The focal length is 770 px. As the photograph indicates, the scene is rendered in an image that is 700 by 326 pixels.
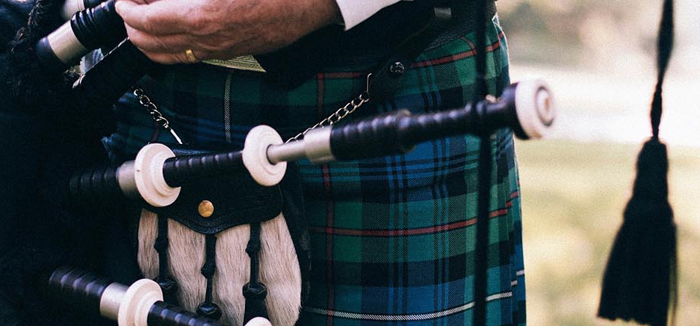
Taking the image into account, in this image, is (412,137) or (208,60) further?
(208,60)

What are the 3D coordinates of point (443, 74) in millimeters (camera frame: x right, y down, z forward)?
(138, -131, 1130)

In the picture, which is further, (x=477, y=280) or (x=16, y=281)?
(x=16, y=281)

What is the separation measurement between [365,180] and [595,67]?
32.8 m

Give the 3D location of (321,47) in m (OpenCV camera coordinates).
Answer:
(-0.04, -0.16, 1.05)

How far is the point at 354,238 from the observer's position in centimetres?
113

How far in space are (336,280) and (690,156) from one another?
32.8 feet

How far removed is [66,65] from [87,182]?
158 millimetres

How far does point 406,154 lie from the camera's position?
113 cm

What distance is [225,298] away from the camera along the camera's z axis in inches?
41.9

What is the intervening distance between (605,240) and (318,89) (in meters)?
4.87

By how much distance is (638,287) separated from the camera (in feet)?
3.29

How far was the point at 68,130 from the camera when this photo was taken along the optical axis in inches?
42.2

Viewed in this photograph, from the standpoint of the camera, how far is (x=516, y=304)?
1.34 metres

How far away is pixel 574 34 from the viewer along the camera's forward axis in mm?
35733

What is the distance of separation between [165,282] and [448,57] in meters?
0.52

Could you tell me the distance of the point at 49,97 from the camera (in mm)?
1005

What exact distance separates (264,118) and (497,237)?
43cm

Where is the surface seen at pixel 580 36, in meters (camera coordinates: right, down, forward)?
(10.67, -5.90, 35.62)

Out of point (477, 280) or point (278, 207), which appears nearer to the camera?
point (477, 280)

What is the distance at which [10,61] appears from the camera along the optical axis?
1.01m
